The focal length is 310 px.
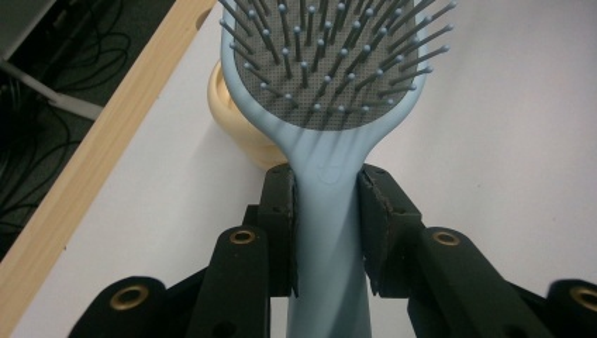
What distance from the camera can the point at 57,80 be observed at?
147.9cm

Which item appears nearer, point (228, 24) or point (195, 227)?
point (228, 24)

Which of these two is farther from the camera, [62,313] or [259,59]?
[62,313]

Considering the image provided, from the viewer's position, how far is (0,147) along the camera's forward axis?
1343mm

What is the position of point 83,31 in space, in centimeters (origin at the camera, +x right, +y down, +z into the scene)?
(-112.3, -71.9, 158.5)

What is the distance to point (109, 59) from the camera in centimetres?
146.7

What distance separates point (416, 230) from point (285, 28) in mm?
63

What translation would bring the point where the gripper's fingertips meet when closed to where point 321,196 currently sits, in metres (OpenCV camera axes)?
(-0.003, 0.001, -0.024)

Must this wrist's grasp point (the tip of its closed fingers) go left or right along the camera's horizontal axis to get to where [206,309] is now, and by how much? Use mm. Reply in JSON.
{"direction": "left", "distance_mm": 25}

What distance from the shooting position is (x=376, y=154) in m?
0.296

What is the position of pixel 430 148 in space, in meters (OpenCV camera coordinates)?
(0.124, -0.019, 0.288)

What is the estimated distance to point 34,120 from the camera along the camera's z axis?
4.619 feet

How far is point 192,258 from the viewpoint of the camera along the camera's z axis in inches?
11.67

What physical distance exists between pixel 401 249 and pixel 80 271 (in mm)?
360

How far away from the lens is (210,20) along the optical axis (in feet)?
1.369

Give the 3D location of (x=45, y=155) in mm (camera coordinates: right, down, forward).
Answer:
(-1099, -59, 1317)

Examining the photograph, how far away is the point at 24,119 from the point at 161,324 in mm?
1871

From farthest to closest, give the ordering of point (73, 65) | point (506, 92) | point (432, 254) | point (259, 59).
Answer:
point (73, 65)
point (506, 92)
point (259, 59)
point (432, 254)

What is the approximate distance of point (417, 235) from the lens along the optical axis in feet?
0.235

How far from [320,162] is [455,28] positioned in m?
0.328

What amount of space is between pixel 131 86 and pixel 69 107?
1.218 m

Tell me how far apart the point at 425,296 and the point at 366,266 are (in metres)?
0.022

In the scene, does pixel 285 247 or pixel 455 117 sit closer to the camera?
pixel 285 247

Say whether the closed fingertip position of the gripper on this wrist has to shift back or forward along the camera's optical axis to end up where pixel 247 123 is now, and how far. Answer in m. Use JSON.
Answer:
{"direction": "forward", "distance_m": 0.108}

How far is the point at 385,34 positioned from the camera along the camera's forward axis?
84mm

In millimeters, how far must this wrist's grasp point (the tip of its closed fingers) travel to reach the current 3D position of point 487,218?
209

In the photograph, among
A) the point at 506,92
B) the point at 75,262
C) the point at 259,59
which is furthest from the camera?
the point at 75,262
